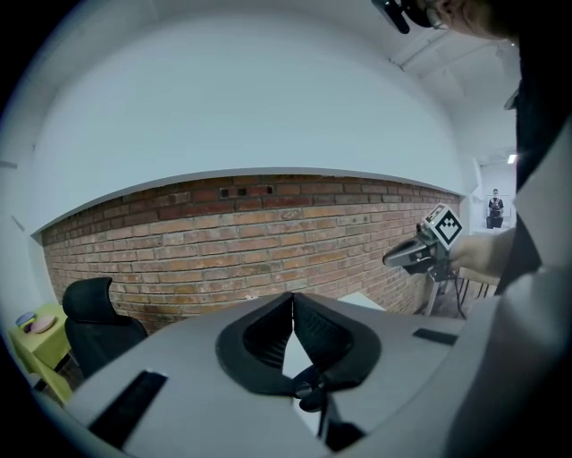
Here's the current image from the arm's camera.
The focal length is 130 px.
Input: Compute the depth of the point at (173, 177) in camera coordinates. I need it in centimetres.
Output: 37.2 cm
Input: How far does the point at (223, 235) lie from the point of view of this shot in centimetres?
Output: 55.4 cm
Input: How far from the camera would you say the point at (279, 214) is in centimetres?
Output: 60.8 cm
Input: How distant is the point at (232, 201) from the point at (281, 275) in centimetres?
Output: 41.2 cm
